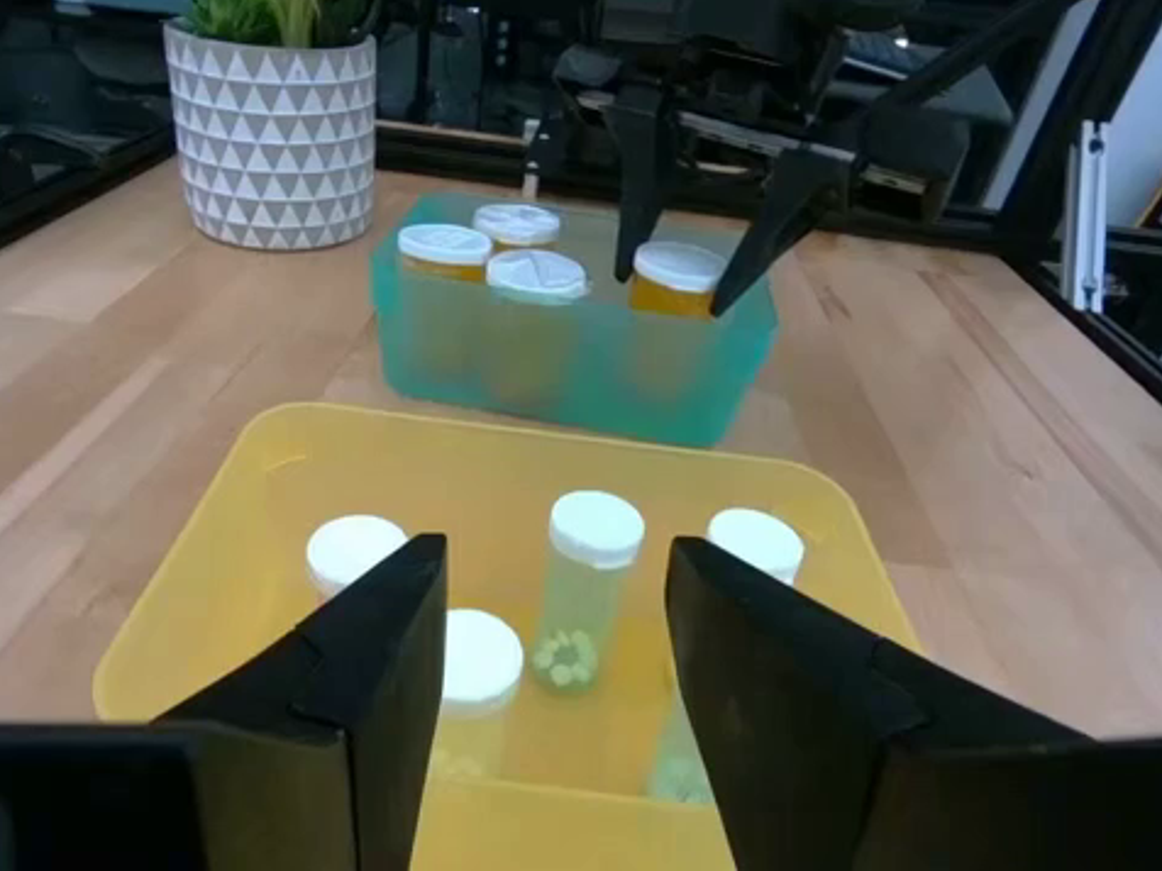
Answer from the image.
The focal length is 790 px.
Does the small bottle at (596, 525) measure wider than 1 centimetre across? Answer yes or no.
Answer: yes
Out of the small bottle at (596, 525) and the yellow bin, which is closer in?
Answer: the small bottle
